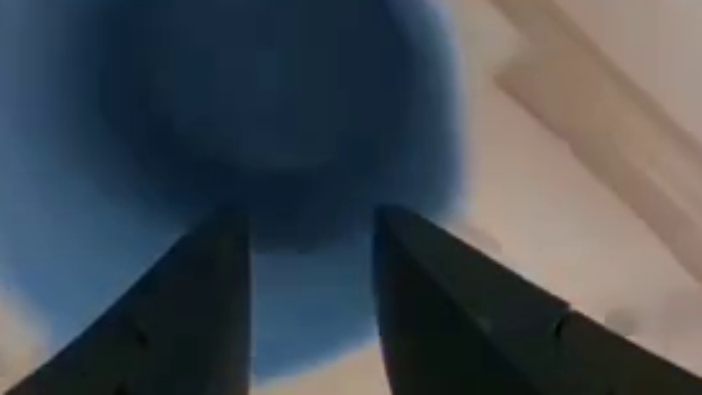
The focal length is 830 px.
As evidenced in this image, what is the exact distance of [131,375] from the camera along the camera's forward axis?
0.063 metres

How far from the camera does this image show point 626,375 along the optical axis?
7.0 cm

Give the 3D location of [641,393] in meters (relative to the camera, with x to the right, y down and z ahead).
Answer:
(0.022, 0.014, 0.068)

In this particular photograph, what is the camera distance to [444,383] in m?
0.088

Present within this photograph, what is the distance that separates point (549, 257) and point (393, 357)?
0.126 m

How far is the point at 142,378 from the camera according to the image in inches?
2.48

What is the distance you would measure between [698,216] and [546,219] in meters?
0.036

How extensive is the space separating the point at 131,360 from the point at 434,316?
3.5 cm

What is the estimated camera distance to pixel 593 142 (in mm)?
211

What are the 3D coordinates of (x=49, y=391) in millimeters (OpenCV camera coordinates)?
(-22, 14, 60)

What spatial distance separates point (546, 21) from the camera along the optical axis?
0.201 m

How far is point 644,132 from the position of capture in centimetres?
21.0

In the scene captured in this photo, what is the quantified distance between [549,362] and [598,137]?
5.83 inches

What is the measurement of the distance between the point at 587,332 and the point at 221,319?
3.2cm

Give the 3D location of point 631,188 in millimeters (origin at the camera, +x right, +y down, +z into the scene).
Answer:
(68, -3, 215)

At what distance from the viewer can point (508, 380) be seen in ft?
0.241

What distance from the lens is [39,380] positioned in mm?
62
